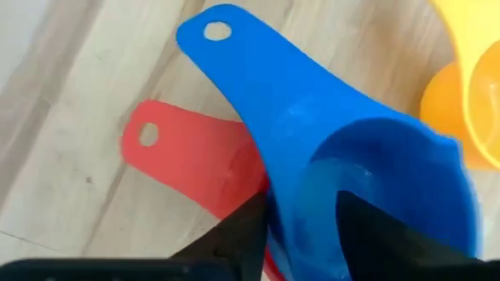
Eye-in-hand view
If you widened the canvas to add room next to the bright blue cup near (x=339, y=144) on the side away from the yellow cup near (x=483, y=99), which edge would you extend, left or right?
left
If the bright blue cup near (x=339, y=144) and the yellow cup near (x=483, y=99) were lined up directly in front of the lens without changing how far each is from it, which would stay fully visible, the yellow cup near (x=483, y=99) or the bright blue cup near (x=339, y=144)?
the bright blue cup
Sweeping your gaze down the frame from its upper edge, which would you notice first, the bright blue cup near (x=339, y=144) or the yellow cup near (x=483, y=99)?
the yellow cup
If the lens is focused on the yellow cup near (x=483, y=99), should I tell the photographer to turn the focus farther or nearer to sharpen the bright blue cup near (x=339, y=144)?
nearer
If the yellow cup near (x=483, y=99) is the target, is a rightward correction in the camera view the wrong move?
no
